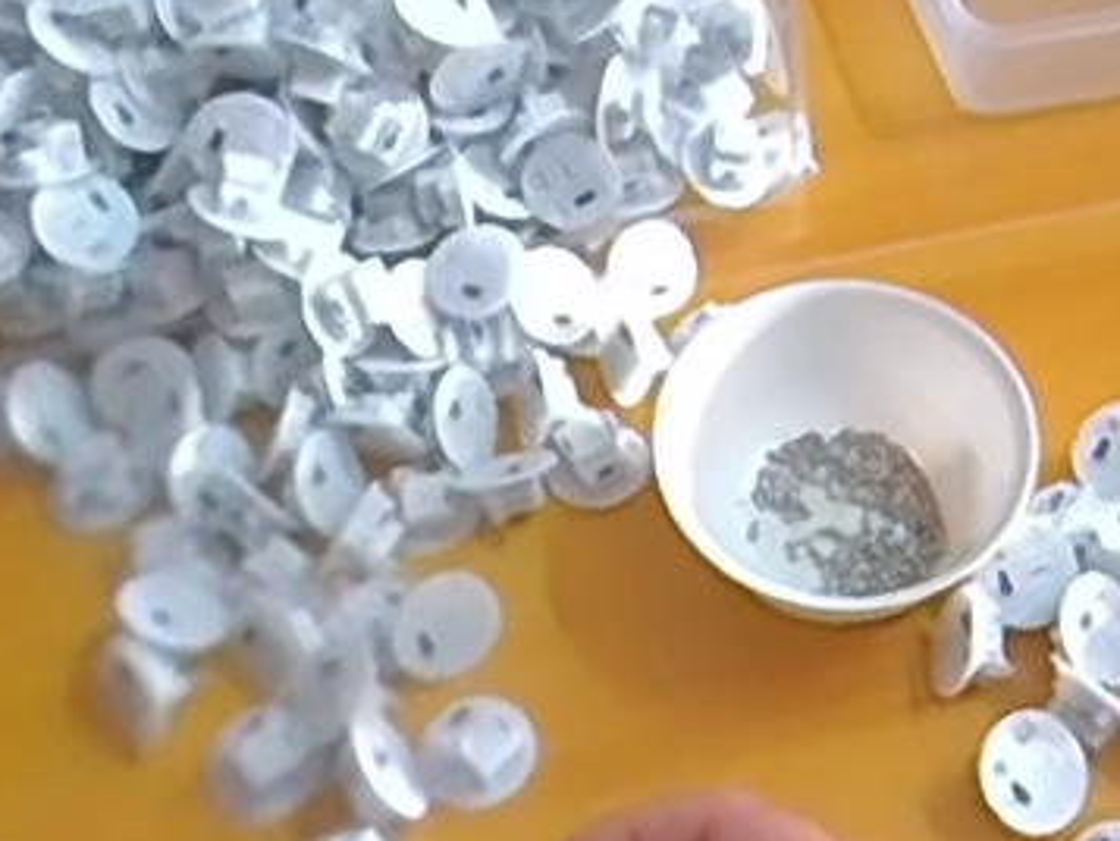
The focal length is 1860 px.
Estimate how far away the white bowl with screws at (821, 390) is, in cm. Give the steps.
Opposite edges: (651, 449), (1040, 449)
True size ≈ 12.6 cm
Size in pixels = 1040 - 651 = 389 px
Depth = focal length * true size / size in pixels = 1860 * 12.6 / 389 = 60.2 cm
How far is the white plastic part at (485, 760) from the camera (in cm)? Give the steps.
Opposite edges: (414, 753), (540, 753)
True size ≈ 3.7 cm
Size in pixels = 540 - 414 = 126 px
Depth = focal length * true size / size in pixels = 1860 * 3.7 / 126 = 54.6 cm
